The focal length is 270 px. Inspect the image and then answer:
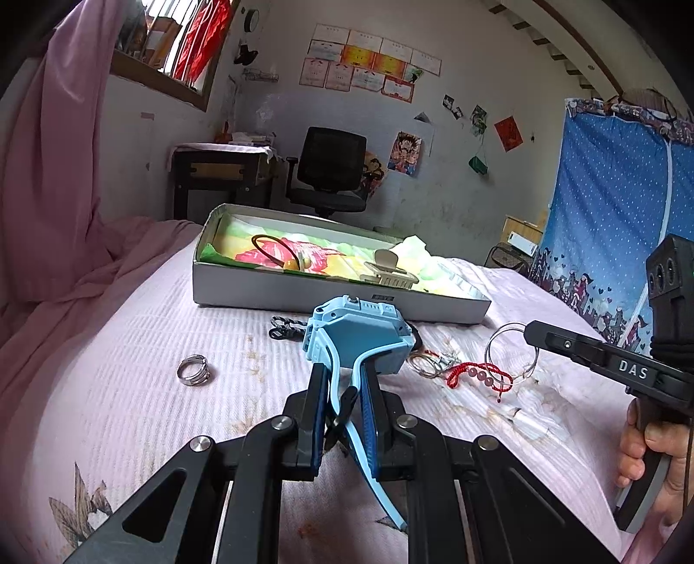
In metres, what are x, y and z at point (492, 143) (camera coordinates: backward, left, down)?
(-1.981, -1.469, -1.561)

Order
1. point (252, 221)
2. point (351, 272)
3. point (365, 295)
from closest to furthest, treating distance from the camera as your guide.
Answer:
point (365, 295)
point (351, 272)
point (252, 221)

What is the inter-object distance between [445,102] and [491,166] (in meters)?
0.785

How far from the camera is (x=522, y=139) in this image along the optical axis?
77.16 inches

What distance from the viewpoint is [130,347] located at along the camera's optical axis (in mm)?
137

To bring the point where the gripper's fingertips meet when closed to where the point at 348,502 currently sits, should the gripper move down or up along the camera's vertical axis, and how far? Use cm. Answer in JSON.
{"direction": "down", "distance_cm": 4.9}

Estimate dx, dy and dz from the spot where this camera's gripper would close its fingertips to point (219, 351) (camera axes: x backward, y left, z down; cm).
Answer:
(-2.4, 7.8, -0.4)

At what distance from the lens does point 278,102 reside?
5.272 ft

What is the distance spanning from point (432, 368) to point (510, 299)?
456 millimetres

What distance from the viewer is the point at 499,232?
2465 mm

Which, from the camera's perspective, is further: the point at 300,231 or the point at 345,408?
the point at 300,231

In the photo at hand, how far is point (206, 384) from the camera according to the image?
130 mm

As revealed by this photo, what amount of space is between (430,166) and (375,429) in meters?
2.476

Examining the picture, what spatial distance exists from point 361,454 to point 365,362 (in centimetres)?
4.2

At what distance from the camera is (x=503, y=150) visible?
6.627ft

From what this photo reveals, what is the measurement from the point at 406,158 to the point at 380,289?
2.218 meters

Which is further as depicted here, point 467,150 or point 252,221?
point 467,150

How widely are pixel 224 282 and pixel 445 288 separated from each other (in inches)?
12.64

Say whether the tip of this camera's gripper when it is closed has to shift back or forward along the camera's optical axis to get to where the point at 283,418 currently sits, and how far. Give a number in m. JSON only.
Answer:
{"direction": "back", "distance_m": 0.055}

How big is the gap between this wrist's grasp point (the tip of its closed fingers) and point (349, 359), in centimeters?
0.9

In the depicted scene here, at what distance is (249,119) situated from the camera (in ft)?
5.306

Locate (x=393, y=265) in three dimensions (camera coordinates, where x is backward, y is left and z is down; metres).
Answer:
(-0.306, -0.059, -0.044)

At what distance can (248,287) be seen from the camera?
196 millimetres

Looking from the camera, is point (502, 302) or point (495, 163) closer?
point (502, 302)

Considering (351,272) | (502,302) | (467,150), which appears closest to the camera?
(351,272)

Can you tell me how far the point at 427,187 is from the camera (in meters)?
2.159

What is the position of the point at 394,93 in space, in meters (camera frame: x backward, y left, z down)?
(-1.701, -0.430, -1.750)
